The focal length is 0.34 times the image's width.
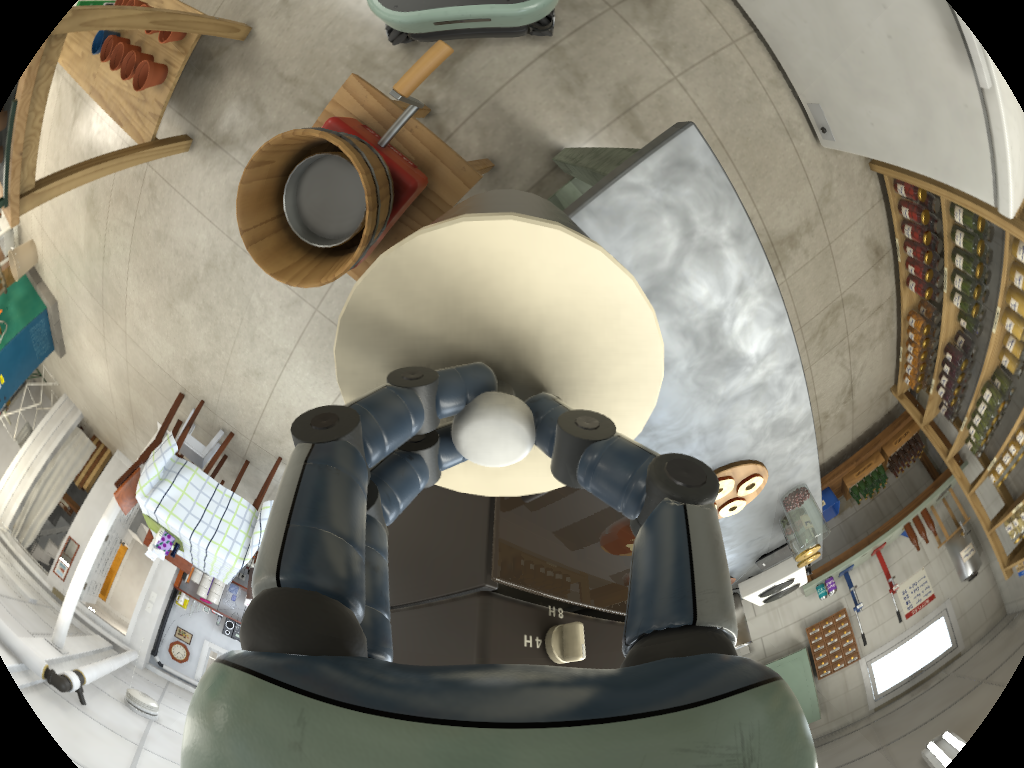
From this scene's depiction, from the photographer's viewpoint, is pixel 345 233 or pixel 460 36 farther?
pixel 460 36

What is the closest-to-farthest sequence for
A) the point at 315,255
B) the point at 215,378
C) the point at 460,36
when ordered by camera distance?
1. the point at 315,255
2. the point at 460,36
3. the point at 215,378

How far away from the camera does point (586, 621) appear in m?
0.235

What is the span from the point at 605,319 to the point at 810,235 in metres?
1.582

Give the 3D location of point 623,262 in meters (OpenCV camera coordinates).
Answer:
(0.106, -0.115, 0.307)

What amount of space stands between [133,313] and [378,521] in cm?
252.6

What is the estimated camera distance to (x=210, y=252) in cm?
103.9

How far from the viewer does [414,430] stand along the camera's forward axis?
3.75 inches

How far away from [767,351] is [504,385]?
0.405 m

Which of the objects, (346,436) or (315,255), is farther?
(315,255)

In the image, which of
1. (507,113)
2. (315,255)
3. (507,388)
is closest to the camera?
(507,388)

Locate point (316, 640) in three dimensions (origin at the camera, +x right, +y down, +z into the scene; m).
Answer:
(-0.024, 0.031, 0.030)

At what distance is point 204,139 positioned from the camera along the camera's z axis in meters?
0.734

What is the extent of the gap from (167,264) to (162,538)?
150.7cm

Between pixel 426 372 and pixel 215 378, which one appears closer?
pixel 426 372

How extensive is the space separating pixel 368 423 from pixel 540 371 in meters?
0.066

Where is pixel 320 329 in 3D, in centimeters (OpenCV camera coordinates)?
(-80.2, -22.8, 130.1)

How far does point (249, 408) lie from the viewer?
5.253 ft

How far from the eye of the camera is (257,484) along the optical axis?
2104 mm

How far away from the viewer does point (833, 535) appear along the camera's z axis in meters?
1.835

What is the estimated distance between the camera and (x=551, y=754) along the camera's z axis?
0.055ft

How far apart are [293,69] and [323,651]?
1.432 metres

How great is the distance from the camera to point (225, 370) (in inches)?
56.47
